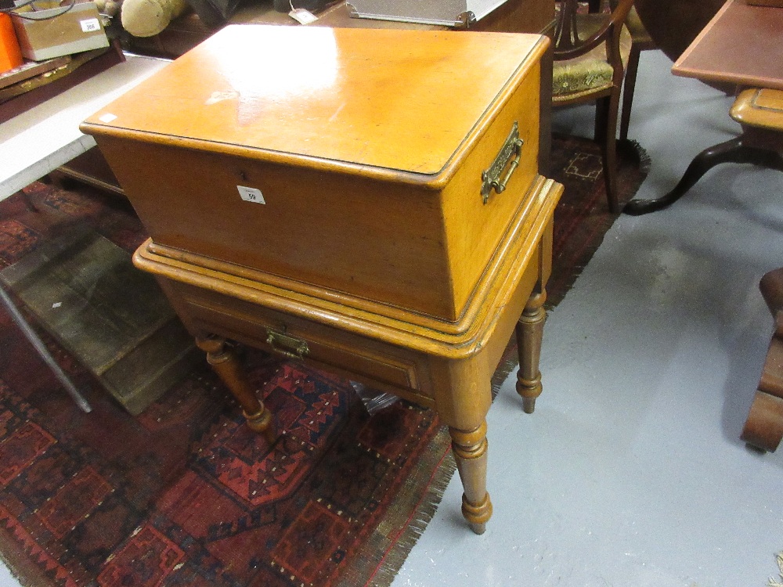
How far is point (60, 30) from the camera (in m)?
1.379
